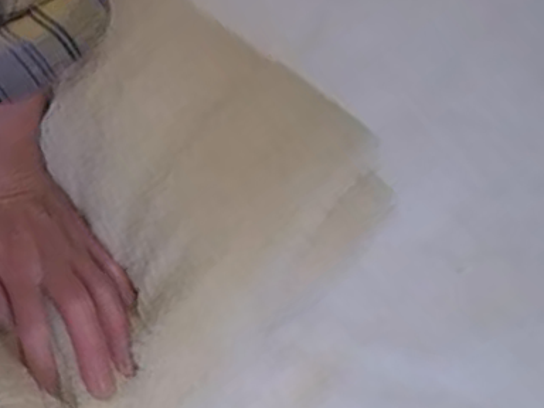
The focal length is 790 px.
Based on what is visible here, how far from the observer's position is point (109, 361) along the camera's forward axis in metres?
0.42

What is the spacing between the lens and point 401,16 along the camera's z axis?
2.036 feet

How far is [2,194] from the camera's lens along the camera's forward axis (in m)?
0.45

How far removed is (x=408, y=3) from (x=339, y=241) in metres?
0.26

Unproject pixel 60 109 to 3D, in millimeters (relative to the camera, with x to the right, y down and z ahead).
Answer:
(-121, -55, 446)

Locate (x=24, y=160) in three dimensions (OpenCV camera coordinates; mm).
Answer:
(-148, -28, 461)

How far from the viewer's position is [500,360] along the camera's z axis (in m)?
0.55

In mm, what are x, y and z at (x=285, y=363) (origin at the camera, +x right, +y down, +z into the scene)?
(7, 100, 509)

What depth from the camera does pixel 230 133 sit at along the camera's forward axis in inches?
16.07

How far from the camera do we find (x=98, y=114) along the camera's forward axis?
430 millimetres

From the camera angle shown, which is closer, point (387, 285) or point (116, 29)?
point (116, 29)

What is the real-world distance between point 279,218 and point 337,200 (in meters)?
0.04

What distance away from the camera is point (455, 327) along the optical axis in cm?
55.1

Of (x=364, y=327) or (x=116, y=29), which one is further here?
(x=364, y=327)

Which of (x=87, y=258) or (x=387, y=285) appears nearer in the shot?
(x=87, y=258)

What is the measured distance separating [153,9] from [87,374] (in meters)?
0.21

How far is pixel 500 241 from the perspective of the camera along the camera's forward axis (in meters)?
0.57

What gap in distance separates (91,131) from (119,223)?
5.4cm

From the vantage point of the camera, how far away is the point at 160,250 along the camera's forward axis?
413 millimetres

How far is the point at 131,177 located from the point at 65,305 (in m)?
0.08

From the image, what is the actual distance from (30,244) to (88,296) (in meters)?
0.05
